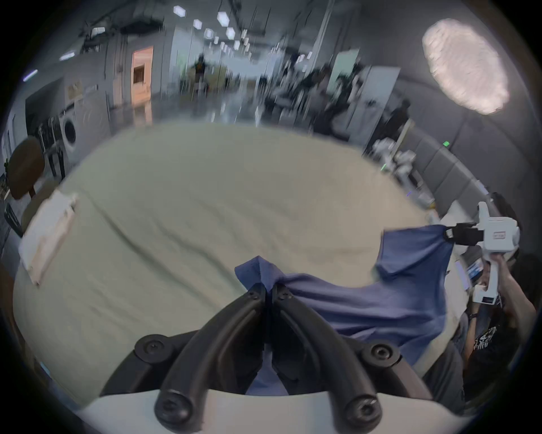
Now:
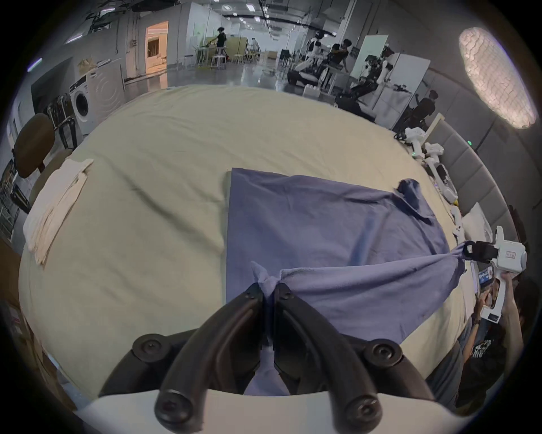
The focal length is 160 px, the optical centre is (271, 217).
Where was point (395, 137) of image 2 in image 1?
[365, 153]
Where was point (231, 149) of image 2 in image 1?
[194, 184]
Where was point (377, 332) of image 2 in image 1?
hidden
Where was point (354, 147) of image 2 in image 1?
[313, 170]
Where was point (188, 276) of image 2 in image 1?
[153, 291]
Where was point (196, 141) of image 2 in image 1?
[166, 178]
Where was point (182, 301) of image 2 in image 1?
[148, 310]
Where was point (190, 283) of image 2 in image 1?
[154, 296]
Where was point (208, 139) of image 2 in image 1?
[175, 176]
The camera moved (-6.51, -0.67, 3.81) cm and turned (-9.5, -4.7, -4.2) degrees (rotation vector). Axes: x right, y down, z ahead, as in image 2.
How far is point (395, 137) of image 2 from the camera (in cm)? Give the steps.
Match in image 1: (365, 153)
Lens distortion: too large to triangulate
Estimated depth ~ 73.2 cm
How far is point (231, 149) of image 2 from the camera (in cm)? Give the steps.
Match in image 1: (194, 184)
Lens distortion: too large to triangulate
Estimated depth ~ 31.0 cm
